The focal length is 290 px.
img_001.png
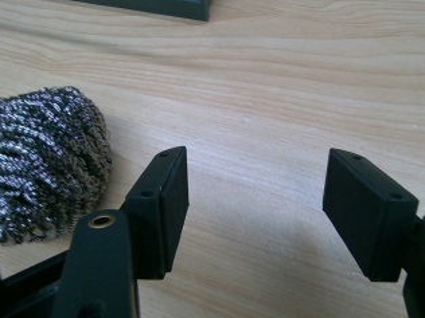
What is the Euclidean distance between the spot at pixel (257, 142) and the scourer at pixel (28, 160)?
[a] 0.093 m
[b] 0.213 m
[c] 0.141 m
[a]
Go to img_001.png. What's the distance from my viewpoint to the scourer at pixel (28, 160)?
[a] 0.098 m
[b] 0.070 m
[a]
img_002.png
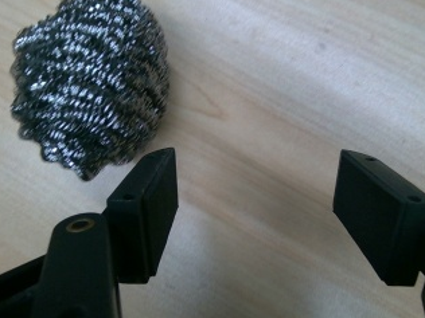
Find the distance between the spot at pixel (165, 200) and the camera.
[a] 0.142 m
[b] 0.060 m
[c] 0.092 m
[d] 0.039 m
[c]
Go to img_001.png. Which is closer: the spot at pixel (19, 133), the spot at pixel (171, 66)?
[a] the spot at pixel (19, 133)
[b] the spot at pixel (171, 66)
[a]
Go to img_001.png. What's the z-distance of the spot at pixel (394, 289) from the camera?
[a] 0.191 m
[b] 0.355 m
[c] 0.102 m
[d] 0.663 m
[c]
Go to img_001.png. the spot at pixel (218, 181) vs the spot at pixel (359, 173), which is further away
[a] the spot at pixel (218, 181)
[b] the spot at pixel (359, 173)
[a]
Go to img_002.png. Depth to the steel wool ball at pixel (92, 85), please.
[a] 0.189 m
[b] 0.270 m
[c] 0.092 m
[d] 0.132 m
[c]
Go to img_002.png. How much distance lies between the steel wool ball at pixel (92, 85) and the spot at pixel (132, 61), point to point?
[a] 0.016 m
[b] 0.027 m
[a]
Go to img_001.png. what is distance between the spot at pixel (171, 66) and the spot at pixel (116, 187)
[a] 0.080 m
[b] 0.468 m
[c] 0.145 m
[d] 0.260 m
[a]
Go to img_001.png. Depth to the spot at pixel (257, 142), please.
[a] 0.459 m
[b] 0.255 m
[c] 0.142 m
[c]
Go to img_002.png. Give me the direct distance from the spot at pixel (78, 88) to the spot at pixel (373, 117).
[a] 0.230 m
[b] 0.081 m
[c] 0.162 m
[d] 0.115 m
[d]
